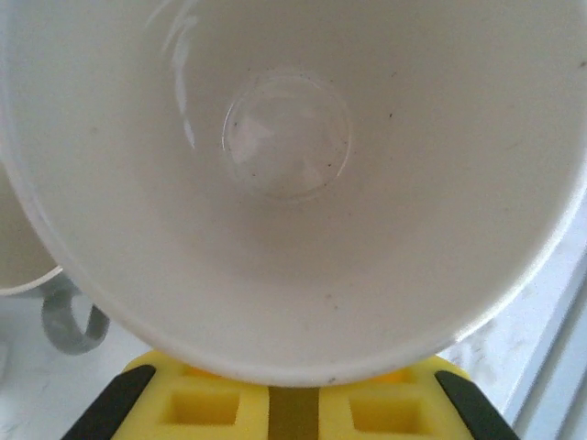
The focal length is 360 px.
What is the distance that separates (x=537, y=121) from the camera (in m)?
0.06

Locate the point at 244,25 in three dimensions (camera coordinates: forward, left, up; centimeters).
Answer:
(11.0, 1.5, 6.0)

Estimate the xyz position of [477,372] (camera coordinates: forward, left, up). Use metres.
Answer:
(0.263, -0.137, -0.114)

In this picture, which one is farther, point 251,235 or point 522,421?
point 522,421

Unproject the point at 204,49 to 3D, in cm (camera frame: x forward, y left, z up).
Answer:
(10.6, 2.6, 5.0)

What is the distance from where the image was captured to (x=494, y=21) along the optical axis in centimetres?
7.0

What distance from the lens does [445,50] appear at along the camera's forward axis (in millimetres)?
84

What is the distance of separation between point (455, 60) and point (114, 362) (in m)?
0.27

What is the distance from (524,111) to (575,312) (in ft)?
0.97

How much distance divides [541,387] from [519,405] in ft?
0.07

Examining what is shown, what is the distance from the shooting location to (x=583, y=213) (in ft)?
1.00

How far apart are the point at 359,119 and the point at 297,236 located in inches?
1.94

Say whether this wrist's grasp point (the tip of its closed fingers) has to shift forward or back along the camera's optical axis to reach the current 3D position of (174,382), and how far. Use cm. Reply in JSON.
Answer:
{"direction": "back", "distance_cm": 3.6}

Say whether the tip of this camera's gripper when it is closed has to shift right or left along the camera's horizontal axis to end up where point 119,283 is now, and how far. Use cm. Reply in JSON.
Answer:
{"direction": "left", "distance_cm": 2.9}

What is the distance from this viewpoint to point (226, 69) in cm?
11.8

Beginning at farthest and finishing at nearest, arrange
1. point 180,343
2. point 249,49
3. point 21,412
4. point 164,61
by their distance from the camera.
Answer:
1. point 21,412
2. point 249,49
3. point 164,61
4. point 180,343

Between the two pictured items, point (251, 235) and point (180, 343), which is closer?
point (180, 343)

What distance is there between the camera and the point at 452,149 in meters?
0.08

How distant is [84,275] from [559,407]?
33.1 cm

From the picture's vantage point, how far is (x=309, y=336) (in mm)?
60

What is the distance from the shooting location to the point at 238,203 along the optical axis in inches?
4.55

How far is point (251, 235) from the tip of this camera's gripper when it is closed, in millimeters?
28

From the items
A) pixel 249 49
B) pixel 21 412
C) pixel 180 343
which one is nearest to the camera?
pixel 180 343

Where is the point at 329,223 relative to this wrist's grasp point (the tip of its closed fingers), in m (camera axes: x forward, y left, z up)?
(0.011, -0.010, 0.028)

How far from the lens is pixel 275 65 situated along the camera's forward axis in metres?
0.13

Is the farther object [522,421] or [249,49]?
[522,421]

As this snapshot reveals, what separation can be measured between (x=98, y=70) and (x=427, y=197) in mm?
76
